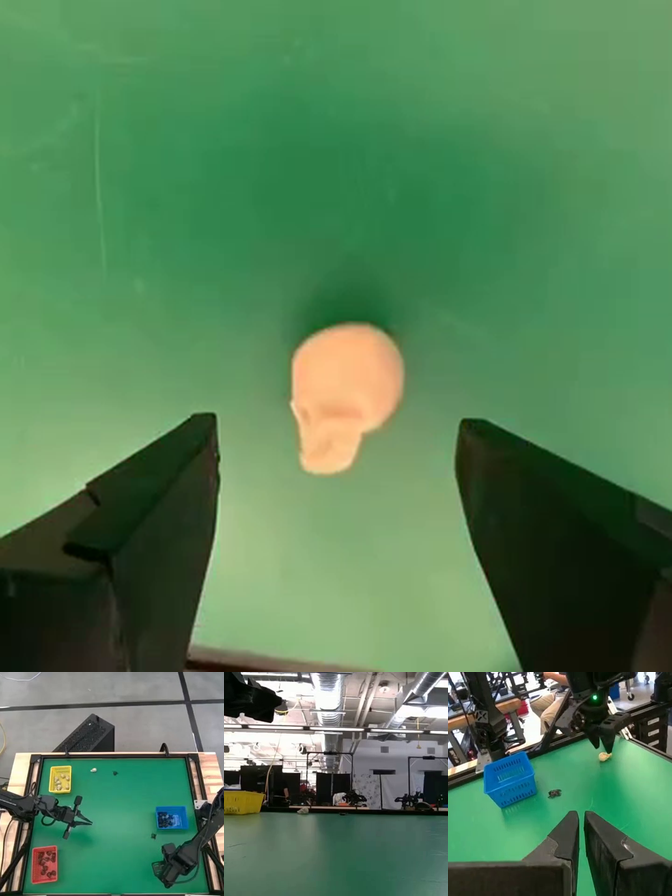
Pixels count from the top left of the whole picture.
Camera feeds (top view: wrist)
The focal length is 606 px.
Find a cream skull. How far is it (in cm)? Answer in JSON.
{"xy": [346, 395], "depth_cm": 11.6}
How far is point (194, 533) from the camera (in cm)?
8.7
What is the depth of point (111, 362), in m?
0.13
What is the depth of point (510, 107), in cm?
10.6
